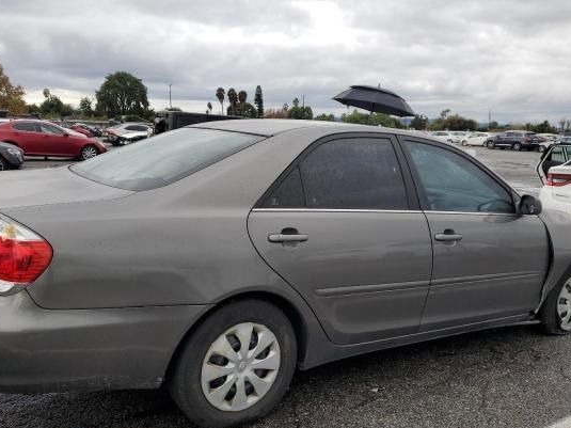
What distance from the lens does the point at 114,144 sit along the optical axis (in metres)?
32.9

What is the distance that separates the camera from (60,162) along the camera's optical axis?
1938 centimetres

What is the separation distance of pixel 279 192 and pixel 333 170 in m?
0.42

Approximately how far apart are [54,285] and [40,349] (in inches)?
10.4

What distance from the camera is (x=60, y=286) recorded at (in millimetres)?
2182

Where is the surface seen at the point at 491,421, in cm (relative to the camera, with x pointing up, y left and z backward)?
(-111, -110, -292)

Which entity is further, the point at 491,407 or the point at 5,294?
the point at 491,407

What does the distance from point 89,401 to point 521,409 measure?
2.39m

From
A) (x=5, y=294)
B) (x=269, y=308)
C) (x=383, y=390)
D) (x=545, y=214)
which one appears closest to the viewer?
(x=5, y=294)

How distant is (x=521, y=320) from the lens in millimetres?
3877

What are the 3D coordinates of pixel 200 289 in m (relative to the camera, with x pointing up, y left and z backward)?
(-0.34, 0.38, -2.42)

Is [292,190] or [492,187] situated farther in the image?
[492,187]

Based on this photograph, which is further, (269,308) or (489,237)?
(489,237)

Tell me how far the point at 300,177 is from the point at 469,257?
124 cm

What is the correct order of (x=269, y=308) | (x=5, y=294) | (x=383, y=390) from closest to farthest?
(x=5, y=294) → (x=269, y=308) → (x=383, y=390)

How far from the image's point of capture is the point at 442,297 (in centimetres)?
327

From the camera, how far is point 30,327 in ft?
7.04

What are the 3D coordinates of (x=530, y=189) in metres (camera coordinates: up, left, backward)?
(0.67, -6.72, -14.90)

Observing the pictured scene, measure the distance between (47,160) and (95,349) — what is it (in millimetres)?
19168

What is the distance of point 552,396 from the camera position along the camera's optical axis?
3.23 metres

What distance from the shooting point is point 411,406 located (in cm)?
303

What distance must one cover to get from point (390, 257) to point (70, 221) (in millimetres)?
1668

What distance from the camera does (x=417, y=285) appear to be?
3.13m
